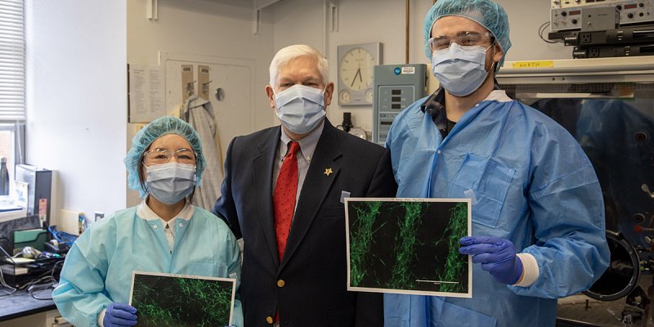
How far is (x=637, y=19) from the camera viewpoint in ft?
7.05

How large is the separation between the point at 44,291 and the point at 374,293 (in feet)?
6.58

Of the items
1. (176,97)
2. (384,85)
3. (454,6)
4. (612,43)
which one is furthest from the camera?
(176,97)

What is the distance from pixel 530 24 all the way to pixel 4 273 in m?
3.11

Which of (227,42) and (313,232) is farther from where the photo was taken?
(227,42)

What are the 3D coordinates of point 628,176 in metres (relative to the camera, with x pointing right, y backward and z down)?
(1.17, -2.24, 0.05)

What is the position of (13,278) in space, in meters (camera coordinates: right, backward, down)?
(-1.60, -2.95, 0.59)

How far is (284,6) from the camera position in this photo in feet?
14.5

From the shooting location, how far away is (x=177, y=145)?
5.88 ft

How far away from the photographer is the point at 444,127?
168 cm

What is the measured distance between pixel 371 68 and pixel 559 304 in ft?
6.63

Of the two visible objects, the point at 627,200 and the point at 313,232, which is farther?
the point at 627,200

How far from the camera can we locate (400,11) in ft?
12.3

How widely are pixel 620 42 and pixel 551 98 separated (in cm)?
32

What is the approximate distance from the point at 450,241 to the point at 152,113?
2.55 meters

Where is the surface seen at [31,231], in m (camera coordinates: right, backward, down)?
(-1.71, -3.33, 0.39)

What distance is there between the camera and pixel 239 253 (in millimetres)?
1849

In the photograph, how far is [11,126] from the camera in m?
4.08

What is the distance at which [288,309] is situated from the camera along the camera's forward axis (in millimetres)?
1678

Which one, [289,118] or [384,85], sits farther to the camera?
[384,85]

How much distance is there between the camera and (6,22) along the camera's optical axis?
13.1 feet

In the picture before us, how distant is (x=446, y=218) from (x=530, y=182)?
26 centimetres

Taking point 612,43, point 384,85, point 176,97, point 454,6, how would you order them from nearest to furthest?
point 454,6 < point 612,43 < point 384,85 < point 176,97
